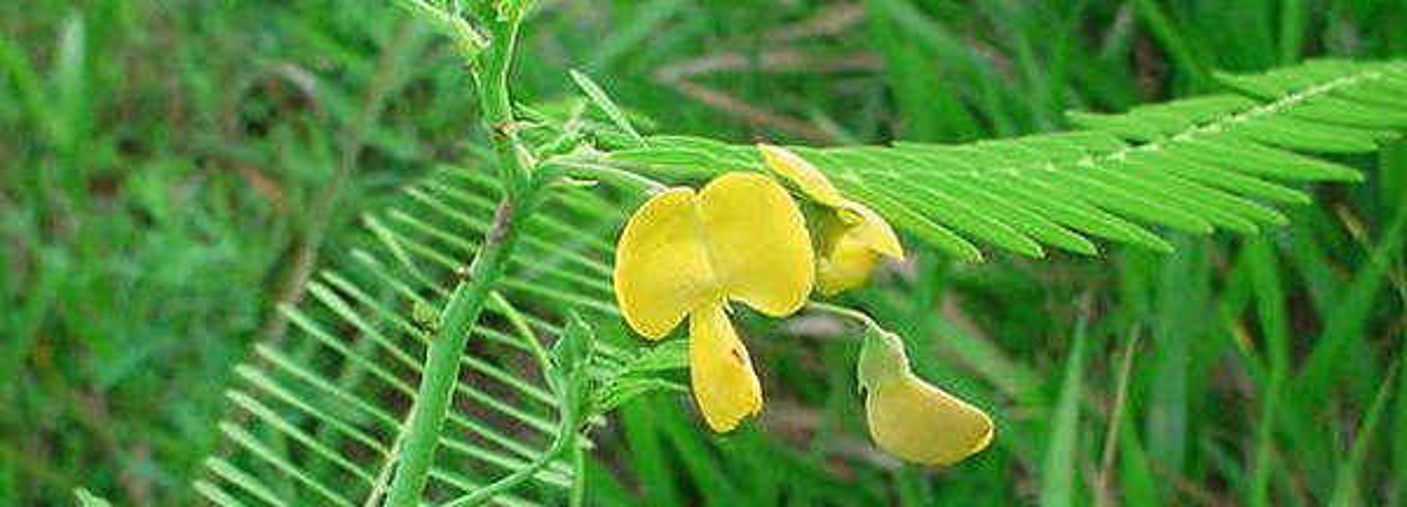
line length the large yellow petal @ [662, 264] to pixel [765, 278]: 7mm
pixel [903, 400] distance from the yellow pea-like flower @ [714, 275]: 26mm
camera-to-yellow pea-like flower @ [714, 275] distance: 269mm
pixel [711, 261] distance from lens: 269mm
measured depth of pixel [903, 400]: 289mm
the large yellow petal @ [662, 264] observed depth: 268mm
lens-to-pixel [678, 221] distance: 270mm
